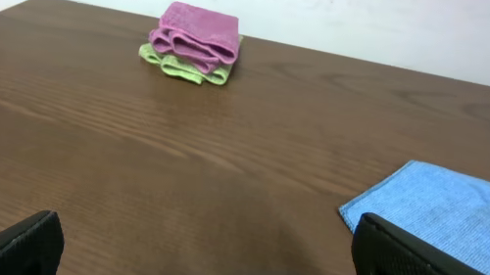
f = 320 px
From the camera's perspective, does the hand sit right or left of the purple cloth @ [197, 34]? Answer in JSON.
=> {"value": "right"}
To get to the blue cloth @ [454, 208], does the purple cloth @ [197, 34] need to travel up or down in the frame? Answer in JSON.
=> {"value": "down"}
Tell me whether the purple cloth @ [197, 34] is left or right of the blue cloth @ [454, 208] in the image. Answer in JSON.
=> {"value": "left"}
